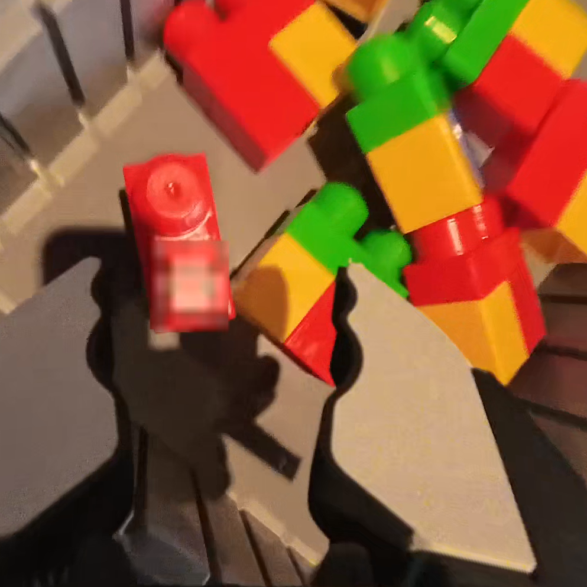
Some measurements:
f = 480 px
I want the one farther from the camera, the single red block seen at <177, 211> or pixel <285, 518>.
pixel <285, 518>
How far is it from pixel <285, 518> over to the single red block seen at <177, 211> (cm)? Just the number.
17.8
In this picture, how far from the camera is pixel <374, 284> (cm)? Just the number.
12.0
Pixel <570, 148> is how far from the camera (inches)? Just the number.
10.1
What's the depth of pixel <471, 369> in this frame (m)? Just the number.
0.098
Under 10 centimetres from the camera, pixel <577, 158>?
No.
